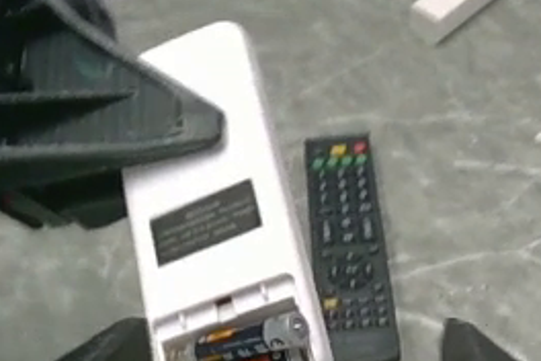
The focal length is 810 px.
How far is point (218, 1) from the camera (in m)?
0.685
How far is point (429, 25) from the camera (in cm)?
63.5
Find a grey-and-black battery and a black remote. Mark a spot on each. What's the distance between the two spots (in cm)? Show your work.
Grey-and-black battery: at (285, 331), depth ≈ 23.5 cm
Black remote: at (349, 243), depth ≈ 51.1 cm
Offset in the image plane ≈ 3.7 cm
Depth offset = 51.1 − 23.5 = 27.6 cm
Distance = √(offset in the image plane² + depth offset²) = √(3.7² + 27.6²) = 27.8 cm
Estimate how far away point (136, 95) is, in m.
0.270
